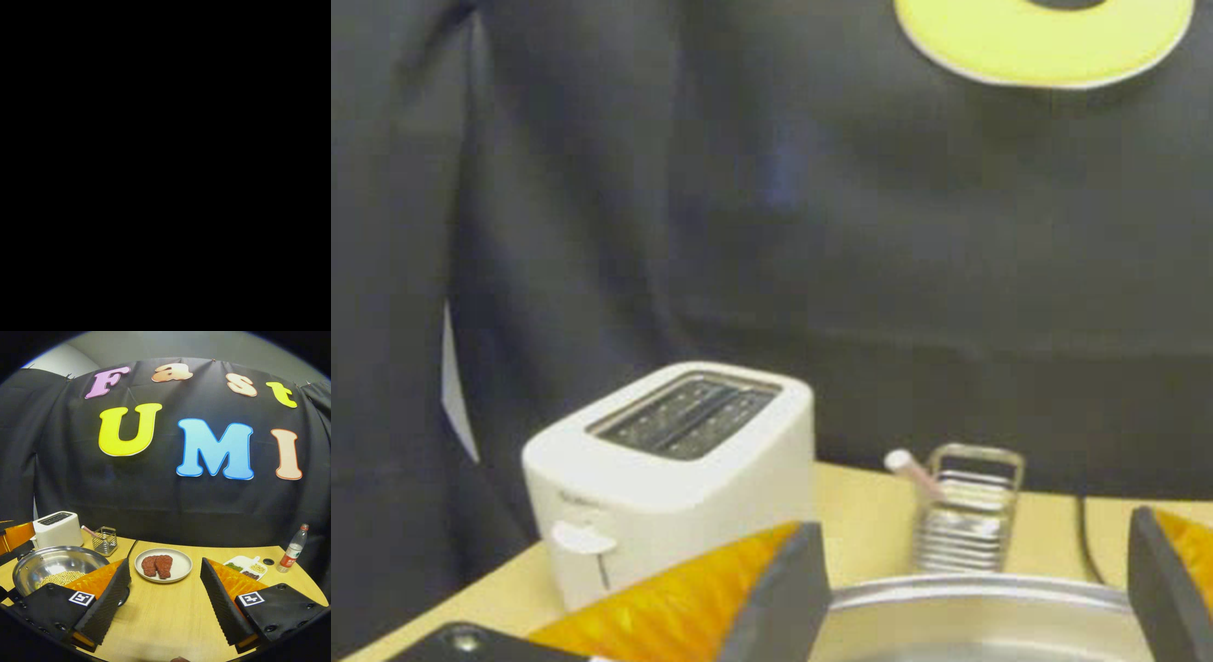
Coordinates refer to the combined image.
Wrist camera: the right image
Q1. Tell me how far into the scene pixel (1115,517) sits, measured from the camera. In centimeters, please. Roughly is fine.
A1. 61

Q2. Pixel (602,589) closer than 20 centimetres to the lens? Reply YES or NO.
A2. NO

Q3. What depth would a depth sensor at the camera report for pixel (938,46) in centimeters? Roughly is fine.
A3. 62

Q4. camera-to-pixel (488,325) minus camera-to-pixel (1207,304) in centimeters? Roughly is fine.
A4. 27

Q5. Let me know the depth of pixel (478,7). In centimeters, please. Roughly is fine.
A5. 75

Q6. If I'm looking through this camera, how far away is pixel (773,312) in centimeters? Roughly is fine.
A6. 75

